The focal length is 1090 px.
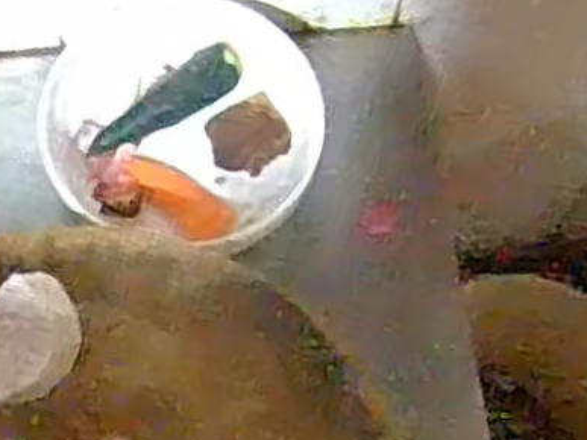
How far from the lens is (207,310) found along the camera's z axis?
2.062ft

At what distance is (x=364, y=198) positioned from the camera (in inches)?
36.06

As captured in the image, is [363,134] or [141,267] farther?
[363,134]

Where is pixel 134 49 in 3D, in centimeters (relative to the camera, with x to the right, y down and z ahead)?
(-11.7, -12.5, 79.2)

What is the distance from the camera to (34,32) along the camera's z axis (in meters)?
0.798

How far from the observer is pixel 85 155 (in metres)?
0.759

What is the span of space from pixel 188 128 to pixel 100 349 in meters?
0.199

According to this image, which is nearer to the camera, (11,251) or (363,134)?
(11,251)

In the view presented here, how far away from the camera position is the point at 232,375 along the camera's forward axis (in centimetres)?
61.8

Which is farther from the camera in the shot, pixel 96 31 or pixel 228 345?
pixel 96 31

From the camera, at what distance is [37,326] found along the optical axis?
58.8 cm

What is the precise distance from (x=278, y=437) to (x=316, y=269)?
31.2cm

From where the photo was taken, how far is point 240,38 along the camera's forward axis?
2.601 feet

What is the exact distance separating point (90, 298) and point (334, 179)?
12.88 inches

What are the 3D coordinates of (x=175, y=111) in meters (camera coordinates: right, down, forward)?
(-0.084, -0.077, 0.772)

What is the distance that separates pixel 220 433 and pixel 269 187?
0.678 feet

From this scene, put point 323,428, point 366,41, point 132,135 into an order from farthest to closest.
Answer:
point 366,41, point 132,135, point 323,428

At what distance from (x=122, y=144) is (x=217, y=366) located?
21.2 cm

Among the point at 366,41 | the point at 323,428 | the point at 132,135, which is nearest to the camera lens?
the point at 323,428

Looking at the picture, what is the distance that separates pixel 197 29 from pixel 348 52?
0.423 feet

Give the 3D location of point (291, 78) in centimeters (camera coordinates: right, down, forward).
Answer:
(-0.1, -10.0, 77.3)

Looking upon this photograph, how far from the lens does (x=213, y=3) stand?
2.620ft

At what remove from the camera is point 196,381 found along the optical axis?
622 mm
